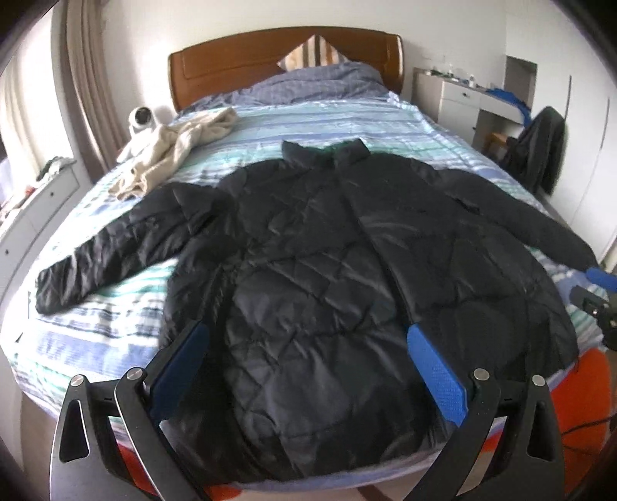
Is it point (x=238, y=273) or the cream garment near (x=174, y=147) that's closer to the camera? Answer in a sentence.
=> Comparing point (x=238, y=273) and the cream garment near (x=174, y=147), the smaller distance from the camera belongs to point (x=238, y=273).
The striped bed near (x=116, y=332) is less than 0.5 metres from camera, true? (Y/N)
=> Y.
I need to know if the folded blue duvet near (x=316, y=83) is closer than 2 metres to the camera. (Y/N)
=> Y.
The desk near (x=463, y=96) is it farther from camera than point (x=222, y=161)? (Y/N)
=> Y.
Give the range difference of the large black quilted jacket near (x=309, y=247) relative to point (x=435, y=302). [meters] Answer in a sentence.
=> The depth gap between point (x=435, y=302) and the farther large black quilted jacket near (x=309, y=247) is 0.088 metres.
